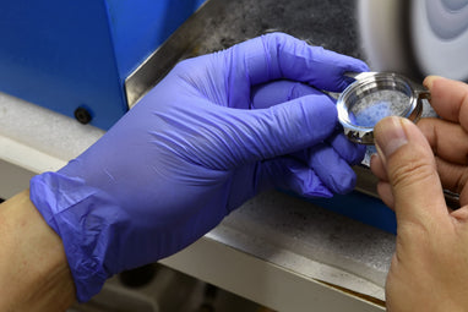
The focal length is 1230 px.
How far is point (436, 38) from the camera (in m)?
0.581
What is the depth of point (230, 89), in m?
0.626
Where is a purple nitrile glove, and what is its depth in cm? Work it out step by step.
Pixel: (200, 156)
Endpoints: (60, 234), (362, 63)
Apparent span = sqrt((362 - 60)^2 + (234 - 63)^2) = 347 px
Actual span ≈ 16.7 cm
Distance from the camera = focal length * actual span / apparent span = 1230 * 16.7 / 347 = 59.2 cm
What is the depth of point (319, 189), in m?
0.595
